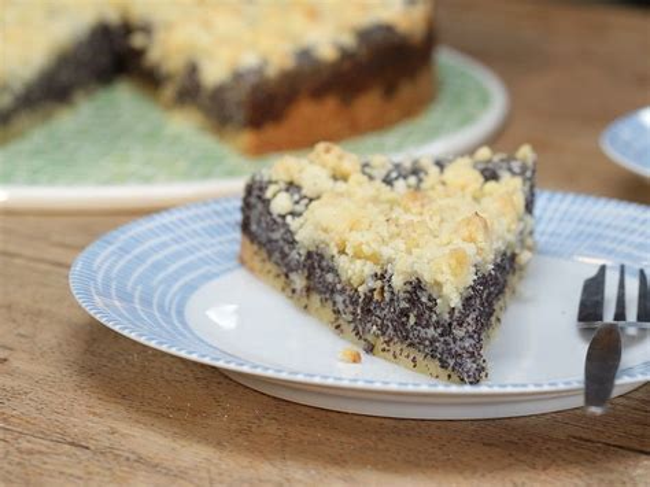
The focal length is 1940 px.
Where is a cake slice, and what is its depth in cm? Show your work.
Location: (396, 247)
Edge pixels: (243, 220), (520, 269)
Size in pixels = √((520 - 243)² + (269 - 220)²) = 281 px
True size ≈ 9.5 cm
Depth = focal length × true size / size in pixels = 1940 × 9.5 / 281 = 65.6 cm
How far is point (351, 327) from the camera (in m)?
0.650
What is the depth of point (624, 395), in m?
0.626
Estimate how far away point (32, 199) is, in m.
0.822
